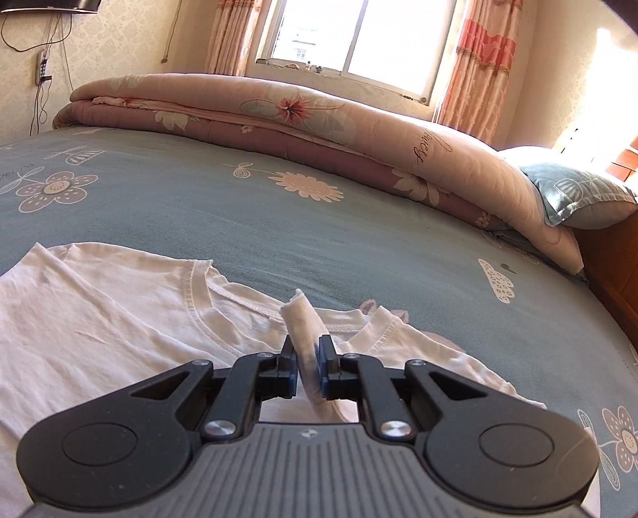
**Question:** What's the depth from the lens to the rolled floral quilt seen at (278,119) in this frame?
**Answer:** From the lens, the rolled floral quilt seen at (278,119) is about 0.672 m away.

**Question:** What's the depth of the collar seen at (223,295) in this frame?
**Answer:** From the lens, the collar seen at (223,295) is about 0.249 m away.

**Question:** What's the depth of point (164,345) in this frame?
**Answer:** From the lens, point (164,345) is about 0.187 m away.

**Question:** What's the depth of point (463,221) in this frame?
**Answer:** From the lens, point (463,221) is about 0.703 m away.

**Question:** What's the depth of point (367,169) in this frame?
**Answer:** From the lens, point (367,169) is about 0.690 m away.

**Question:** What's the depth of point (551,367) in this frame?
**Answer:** From the lens, point (551,367) is about 0.263 m away.

